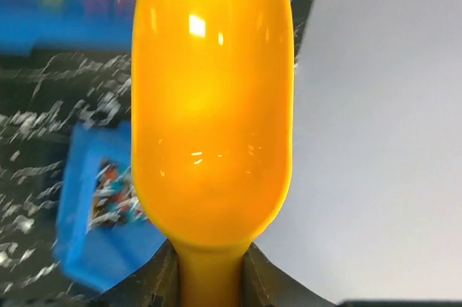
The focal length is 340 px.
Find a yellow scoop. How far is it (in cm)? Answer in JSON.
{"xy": [213, 48], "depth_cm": 10.8}
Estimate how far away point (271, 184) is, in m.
0.116
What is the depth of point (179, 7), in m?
0.107
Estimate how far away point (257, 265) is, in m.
0.101
